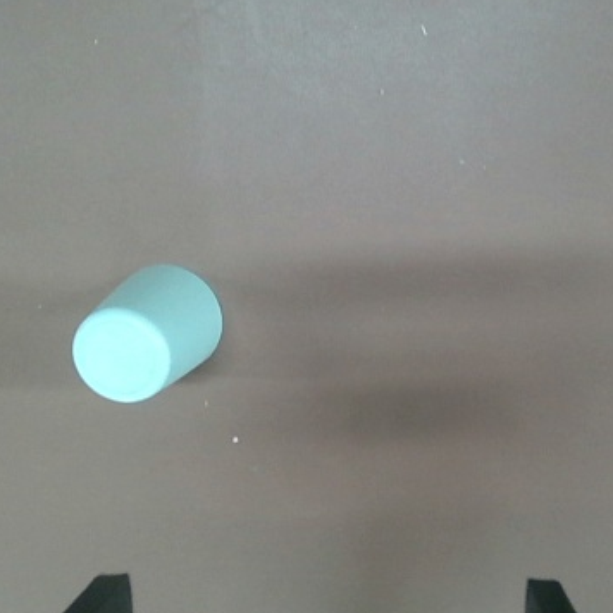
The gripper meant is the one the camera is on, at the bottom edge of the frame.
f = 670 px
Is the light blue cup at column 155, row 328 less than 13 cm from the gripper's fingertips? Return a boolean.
False
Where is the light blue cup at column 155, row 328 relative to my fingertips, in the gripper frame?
Left: 11.2 cm, up: 4.9 cm, forward: 21.5 cm
